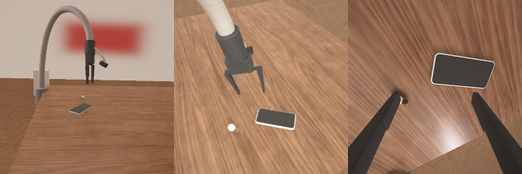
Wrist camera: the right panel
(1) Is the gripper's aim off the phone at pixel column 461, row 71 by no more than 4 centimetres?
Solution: no
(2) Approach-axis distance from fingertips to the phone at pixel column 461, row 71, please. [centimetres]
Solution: 12.9 centimetres.
